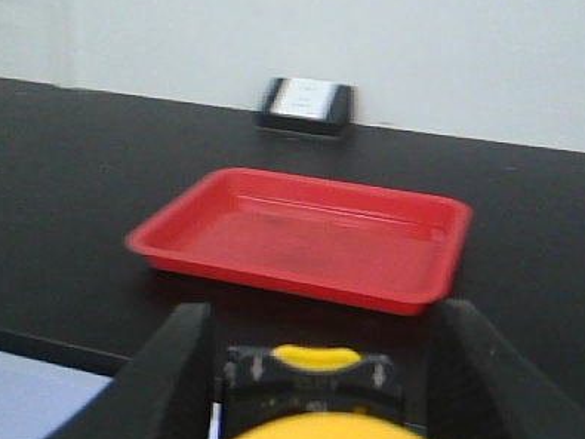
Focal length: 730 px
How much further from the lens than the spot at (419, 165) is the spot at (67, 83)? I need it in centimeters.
It's 37.3 cm farther away.
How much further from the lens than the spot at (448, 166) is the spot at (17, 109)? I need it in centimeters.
It's 21.8 cm farther away.
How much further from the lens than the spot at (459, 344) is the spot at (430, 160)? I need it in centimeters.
It's 100.4 cm farther away.
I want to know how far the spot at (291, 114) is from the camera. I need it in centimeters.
That's 122.3 cm.
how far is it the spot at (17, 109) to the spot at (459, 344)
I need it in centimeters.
Around 132.4 cm.
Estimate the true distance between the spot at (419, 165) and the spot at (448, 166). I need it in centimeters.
Just about 4.3 cm.
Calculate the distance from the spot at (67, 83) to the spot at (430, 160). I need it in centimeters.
Just about 76.5 cm.
